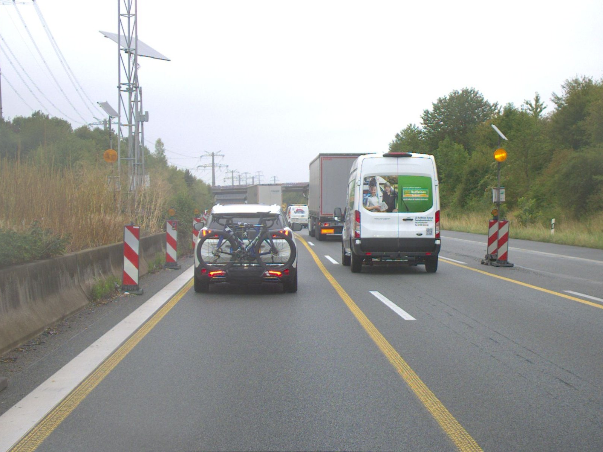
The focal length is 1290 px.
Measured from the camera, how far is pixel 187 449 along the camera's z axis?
317 inches

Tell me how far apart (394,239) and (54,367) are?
678 inches

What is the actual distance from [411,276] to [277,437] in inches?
782

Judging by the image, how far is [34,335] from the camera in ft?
46.6

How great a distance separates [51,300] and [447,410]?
7.68 m

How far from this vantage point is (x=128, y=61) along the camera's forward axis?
3777cm

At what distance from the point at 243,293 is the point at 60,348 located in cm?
734

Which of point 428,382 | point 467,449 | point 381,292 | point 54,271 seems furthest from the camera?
point 381,292

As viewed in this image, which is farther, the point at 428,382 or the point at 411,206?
the point at 411,206

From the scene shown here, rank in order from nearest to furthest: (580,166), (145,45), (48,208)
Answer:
(48,208) < (145,45) < (580,166)

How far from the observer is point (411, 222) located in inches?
1135

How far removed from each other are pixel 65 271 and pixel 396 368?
258 inches

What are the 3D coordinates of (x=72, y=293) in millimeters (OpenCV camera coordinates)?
(-3122, 923, 17592)

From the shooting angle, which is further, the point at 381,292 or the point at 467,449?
the point at 381,292

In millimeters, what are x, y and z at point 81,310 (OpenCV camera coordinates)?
(-2980, 1144, 17449)

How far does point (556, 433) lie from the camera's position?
8688 mm

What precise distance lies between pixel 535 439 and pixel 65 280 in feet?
32.8

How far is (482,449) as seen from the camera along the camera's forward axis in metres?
8.22

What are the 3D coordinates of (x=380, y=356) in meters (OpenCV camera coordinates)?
(0.81, 1.33, 13.23)

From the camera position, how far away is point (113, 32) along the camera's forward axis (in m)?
40.7

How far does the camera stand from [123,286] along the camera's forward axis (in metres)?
21.5

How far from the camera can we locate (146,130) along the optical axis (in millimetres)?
37819

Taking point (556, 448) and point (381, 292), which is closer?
point (556, 448)
